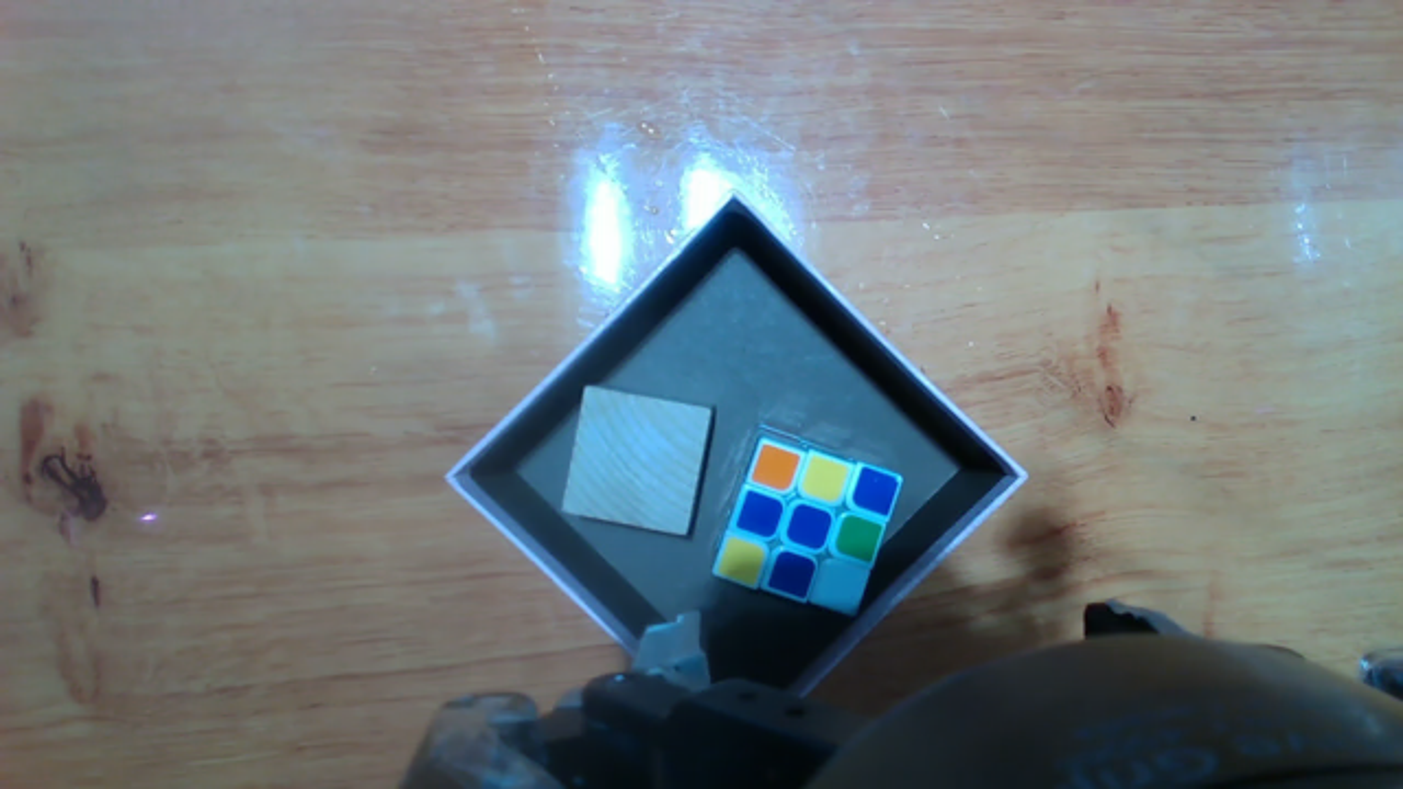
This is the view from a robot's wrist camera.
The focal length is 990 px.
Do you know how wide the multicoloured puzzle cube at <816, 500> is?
5.4 centimetres
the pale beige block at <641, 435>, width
4.8 centimetres
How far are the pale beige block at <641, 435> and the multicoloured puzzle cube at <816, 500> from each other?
6.9 centimetres
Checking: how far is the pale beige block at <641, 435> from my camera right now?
37.0 centimetres
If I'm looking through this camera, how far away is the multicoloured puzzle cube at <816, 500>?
36.2 centimetres
